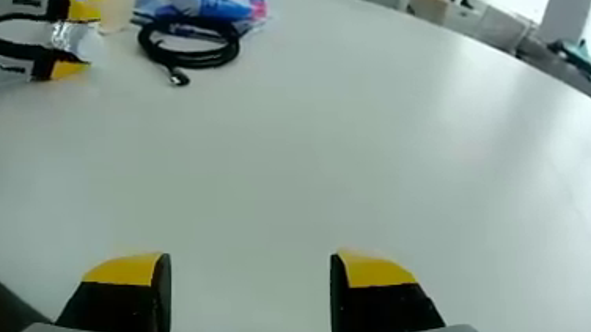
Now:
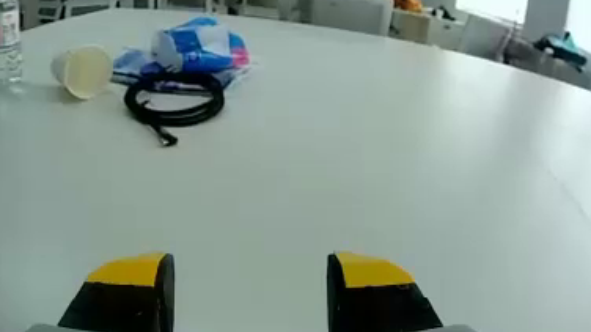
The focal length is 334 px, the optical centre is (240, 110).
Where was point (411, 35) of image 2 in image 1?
[427, 16]
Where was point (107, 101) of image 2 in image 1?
[122, 38]
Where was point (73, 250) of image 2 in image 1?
[73, 183]
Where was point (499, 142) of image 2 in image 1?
[506, 131]
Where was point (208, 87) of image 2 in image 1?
[224, 34]
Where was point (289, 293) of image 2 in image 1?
[294, 246]
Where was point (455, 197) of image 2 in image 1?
[461, 175]
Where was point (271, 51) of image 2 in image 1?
[288, 8]
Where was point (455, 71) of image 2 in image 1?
[468, 58]
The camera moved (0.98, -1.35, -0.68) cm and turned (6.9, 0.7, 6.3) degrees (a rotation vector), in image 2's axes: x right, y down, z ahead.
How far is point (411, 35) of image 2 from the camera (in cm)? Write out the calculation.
Same point in image 1: (427, 16)
Lens distortion: too large to triangulate
Estimated depth: about 276.4 cm
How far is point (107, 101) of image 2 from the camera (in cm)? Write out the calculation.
Same point in image 1: (122, 38)
Lens distortion: too large to triangulate
Estimated depth: about 42.7 cm
